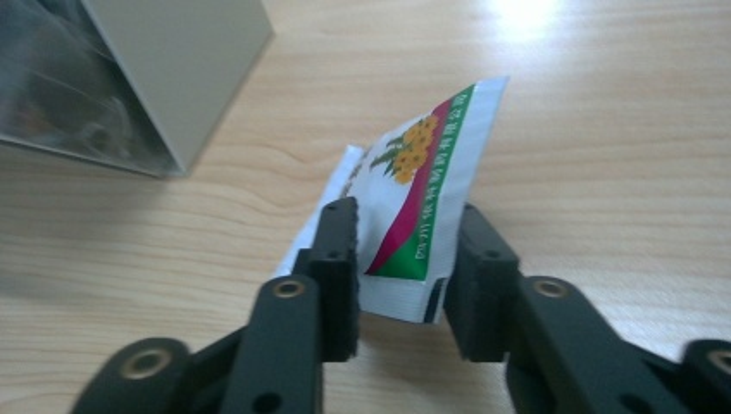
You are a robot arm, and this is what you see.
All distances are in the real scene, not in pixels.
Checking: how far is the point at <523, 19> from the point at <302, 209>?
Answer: About 6.1 inches
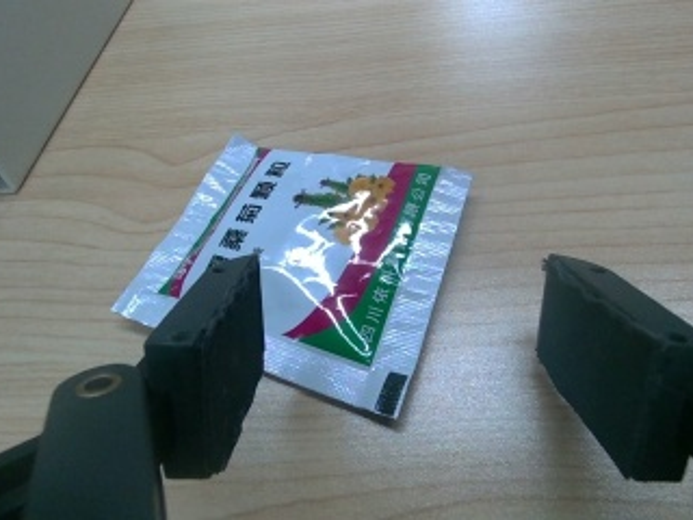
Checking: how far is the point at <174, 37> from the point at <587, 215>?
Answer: About 7.5 inches
